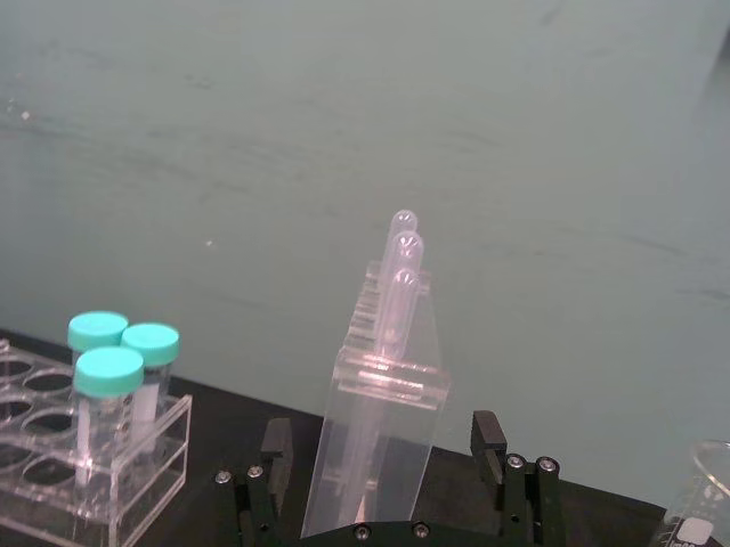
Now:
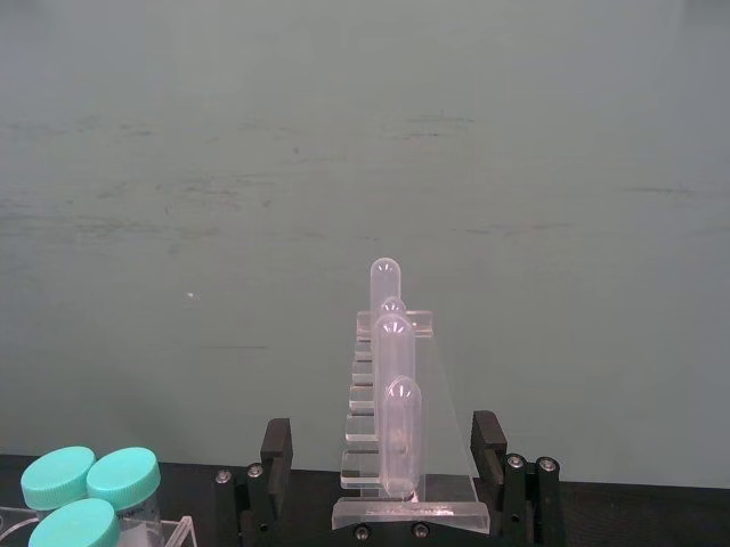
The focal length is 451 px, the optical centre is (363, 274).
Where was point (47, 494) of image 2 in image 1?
[89, 338]
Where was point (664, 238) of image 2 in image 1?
[644, 289]
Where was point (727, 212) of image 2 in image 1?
[704, 278]
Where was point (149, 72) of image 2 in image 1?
[224, 33]
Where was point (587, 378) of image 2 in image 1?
[549, 403]
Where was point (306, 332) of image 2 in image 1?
[304, 301]
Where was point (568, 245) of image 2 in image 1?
[558, 275]
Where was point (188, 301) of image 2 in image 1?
[203, 248]
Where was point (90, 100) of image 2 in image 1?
[164, 46]
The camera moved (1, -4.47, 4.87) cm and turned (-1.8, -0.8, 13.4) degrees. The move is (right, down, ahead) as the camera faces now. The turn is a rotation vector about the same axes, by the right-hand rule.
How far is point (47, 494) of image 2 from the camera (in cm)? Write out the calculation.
In image 1: (89, 338)
Lens distortion: small
Without the rotation = (89, 338) rotated by (1.8, 0.8, -13.4) degrees = (119, 383)
Disparity in y = 383 - 494 = -111 px
Pixels from centre = 383 - 274 = 109 px
Depth = (focal length * move down - pixels from centre * move ahead) / disparity = (451 * (-4.47) - 109 * 4.87) / (-111) = (-2015.97 - 530.83) / (-111) = -2546.8 / (-111) = 22.9 cm
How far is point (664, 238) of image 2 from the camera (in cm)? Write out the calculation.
In image 1: (644, 289)
Lens distortion: small
Without the rotation = (644, 289) rotated by (1.8, 0.8, -13.4) degrees = (647, 208)
Disparity in y = 208 - 238 = -30 px
Pixels from centre = 208 - 274 = -66 px
Depth = (focal length * move down - pixels from centre * move ahead) / disparity = (451 * (-4.47) - (-66) * 4.87) / (-30) = (-2015.97 - (-321.42)) / (-30) = -1694.55 / (-30) = 56.5 cm
